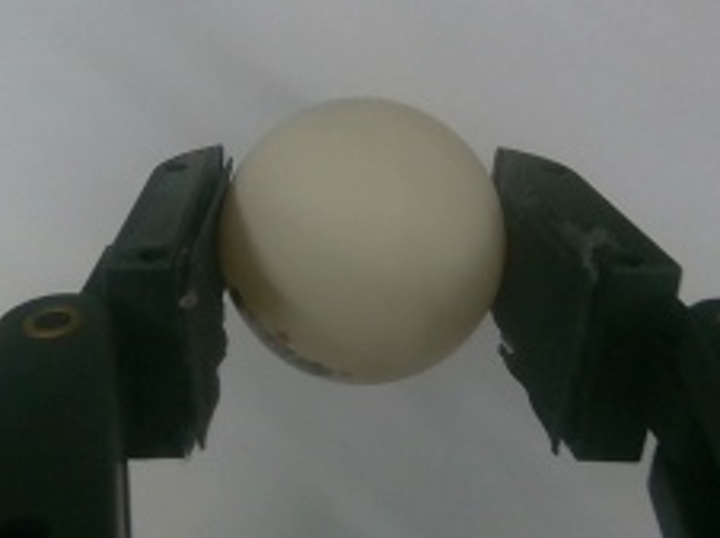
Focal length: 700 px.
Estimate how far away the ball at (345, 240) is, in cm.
9.2
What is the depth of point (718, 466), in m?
0.064
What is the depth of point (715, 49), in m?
0.255
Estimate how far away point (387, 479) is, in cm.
18.5
